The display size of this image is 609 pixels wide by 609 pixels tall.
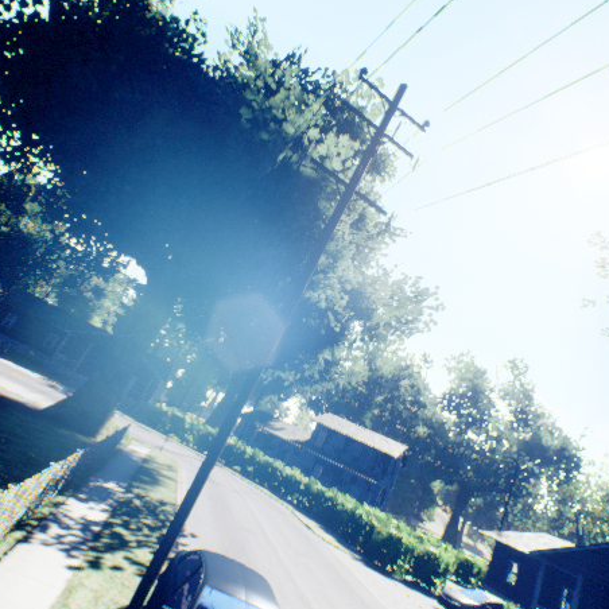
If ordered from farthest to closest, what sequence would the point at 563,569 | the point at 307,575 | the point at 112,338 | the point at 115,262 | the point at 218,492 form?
the point at 112,338
the point at 563,569
the point at 218,492
the point at 115,262
the point at 307,575

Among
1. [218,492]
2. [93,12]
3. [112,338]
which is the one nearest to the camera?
[93,12]

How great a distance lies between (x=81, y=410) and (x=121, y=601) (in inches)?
653

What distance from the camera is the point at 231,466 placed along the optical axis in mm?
39414

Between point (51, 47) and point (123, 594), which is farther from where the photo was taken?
point (51, 47)

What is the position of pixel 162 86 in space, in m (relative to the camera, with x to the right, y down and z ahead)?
(-6.28, -9.72, 19.27)

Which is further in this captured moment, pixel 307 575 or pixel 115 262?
pixel 115 262

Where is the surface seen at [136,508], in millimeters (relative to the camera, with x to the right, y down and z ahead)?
(-5237, 6391, 13973)

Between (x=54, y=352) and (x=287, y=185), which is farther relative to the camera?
(x=54, y=352)

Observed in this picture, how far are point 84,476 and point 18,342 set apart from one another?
4469 centimetres

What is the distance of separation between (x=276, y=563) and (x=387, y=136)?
48.4ft

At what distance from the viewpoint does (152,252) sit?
67.4 ft

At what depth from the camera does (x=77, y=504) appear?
39.0 ft

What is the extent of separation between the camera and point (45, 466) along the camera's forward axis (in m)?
14.1

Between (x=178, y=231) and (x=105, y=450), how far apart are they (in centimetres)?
1042

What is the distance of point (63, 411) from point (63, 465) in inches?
527

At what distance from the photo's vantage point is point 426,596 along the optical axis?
23.5m

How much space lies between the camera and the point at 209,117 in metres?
18.3

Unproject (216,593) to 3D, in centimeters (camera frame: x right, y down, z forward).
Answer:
(-125, 415, 638)

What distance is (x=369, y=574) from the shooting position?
70.6 feet

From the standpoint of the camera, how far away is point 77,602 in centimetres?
740

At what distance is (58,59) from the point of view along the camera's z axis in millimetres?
17332

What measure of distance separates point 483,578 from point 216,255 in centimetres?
3773
